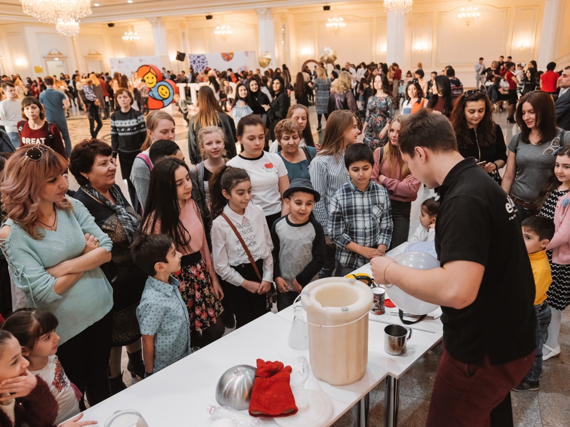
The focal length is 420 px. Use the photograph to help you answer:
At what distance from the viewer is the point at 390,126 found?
3.34 meters

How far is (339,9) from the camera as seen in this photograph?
64.5 ft

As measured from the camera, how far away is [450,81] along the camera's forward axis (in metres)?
8.16

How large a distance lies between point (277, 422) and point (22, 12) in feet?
77.6

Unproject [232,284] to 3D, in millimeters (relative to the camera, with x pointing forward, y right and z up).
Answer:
(2661, -333, -447)

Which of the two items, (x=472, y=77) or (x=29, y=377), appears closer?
(x=29, y=377)

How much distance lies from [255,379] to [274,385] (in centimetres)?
8

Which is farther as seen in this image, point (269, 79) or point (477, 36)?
point (477, 36)

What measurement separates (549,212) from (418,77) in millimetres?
7588

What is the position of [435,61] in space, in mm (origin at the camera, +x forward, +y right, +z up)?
(18485, 6713, 6767)

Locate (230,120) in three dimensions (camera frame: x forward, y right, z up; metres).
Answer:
(5.10, -0.65, 1.13)

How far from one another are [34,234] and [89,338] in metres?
0.61

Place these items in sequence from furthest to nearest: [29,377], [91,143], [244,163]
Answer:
[244,163]
[91,143]
[29,377]

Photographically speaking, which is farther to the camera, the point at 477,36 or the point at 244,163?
the point at 477,36

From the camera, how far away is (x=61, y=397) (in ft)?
5.64

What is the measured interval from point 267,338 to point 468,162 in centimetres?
116

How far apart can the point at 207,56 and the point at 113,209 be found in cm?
1524

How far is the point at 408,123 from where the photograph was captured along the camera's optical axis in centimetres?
149

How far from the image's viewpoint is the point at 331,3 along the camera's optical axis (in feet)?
58.6

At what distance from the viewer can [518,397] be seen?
239cm

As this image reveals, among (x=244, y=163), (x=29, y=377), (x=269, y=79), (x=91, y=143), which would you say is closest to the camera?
(x=29, y=377)

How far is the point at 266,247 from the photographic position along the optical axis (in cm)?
266

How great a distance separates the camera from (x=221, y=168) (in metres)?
2.87
